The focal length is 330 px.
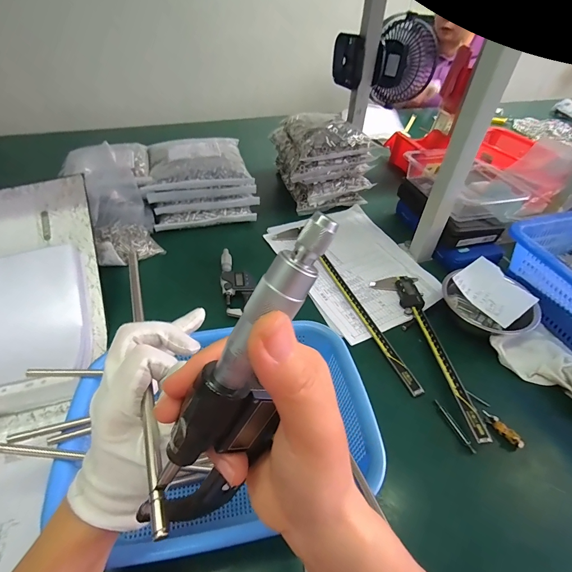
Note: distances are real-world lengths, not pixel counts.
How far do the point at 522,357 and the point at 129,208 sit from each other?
0.640m

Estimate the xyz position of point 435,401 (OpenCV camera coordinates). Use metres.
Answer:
(0.185, 0.144, 0.391)

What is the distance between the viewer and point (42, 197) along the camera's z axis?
524 millimetres

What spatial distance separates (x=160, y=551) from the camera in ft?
0.764

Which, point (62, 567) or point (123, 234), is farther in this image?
point (123, 234)

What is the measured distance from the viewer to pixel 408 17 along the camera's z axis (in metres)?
0.653

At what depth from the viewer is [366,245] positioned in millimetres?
617

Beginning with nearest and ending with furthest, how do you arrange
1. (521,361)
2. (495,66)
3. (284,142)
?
(495,66), (521,361), (284,142)

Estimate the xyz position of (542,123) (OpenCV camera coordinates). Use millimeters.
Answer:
(816, -511, 1053)

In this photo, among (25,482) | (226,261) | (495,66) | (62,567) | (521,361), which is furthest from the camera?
(226,261)

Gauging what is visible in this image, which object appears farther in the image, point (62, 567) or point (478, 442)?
point (478, 442)

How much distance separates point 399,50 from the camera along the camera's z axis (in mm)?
653

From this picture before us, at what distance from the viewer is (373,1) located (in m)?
0.573

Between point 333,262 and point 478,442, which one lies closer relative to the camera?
point 478,442

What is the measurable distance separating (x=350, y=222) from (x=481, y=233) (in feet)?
0.770

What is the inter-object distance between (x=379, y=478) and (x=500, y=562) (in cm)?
15.1

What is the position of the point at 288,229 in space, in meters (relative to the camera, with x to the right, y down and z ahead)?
(0.006, -0.110, 0.649)

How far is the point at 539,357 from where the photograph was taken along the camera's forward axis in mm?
420

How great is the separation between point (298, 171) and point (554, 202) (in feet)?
1.580

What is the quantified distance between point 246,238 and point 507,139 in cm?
82.1

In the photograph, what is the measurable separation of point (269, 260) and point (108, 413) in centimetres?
42.3

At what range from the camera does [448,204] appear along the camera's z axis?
0.509 m

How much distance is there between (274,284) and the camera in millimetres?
118
